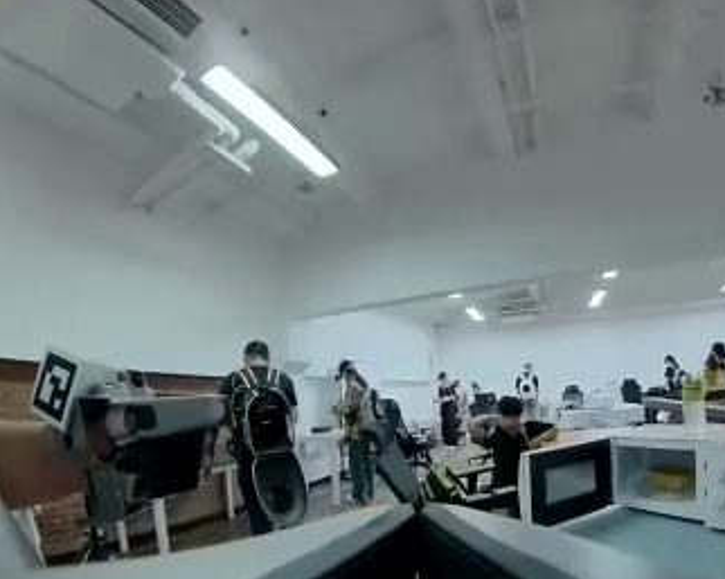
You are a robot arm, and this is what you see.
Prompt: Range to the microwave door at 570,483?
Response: 0.85 metres

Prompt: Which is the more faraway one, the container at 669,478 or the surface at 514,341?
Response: the surface at 514,341

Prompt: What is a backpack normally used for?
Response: It is used for carrying belongings on your back.

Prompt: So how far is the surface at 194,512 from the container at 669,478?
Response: 3.75 metres

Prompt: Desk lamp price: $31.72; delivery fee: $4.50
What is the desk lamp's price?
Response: The desk lamp's price is $31.72.

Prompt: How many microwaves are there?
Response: There is one microwave.

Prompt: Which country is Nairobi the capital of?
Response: Kenya

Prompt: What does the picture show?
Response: A large white room with several people standing or sitting among desks and chairs, with an open appliance on a table in the foreground.

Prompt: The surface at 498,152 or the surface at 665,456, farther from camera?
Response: the surface at 498,152

